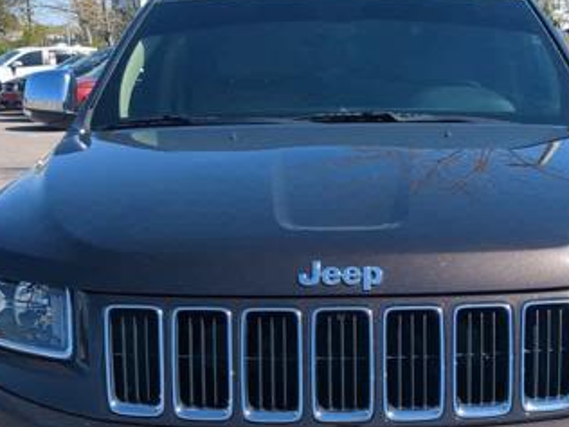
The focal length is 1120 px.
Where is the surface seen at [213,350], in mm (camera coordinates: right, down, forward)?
(-148, 285, 2332)

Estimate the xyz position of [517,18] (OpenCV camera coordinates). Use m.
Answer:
(0.87, -0.72, 4.20)

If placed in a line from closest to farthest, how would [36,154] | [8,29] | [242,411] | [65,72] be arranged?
[242,411] < [65,72] < [36,154] < [8,29]

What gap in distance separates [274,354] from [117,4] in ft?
177

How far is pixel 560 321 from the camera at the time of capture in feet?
7.63

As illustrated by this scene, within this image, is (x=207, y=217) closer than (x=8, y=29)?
Yes

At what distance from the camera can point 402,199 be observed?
8.53 feet

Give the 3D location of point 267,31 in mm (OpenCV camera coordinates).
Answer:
(-59, -652, 4097)

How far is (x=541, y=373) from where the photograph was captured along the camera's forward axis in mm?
2307

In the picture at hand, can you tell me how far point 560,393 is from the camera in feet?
7.56

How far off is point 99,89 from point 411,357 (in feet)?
6.68

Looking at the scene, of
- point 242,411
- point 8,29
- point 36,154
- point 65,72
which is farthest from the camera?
point 8,29

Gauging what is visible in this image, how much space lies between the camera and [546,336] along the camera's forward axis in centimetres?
232

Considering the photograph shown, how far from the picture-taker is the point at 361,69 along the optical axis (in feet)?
12.8

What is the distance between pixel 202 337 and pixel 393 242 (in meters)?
0.45

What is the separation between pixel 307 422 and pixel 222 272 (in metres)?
0.36

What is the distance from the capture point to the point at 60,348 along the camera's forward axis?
2.43 m

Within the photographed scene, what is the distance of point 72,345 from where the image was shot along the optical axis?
2.40m

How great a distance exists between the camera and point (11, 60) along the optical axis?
101 ft

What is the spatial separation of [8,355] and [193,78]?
1742 millimetres

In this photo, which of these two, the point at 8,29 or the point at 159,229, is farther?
the point at 8,29

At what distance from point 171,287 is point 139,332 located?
0.40 feet

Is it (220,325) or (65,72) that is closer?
(220,325)
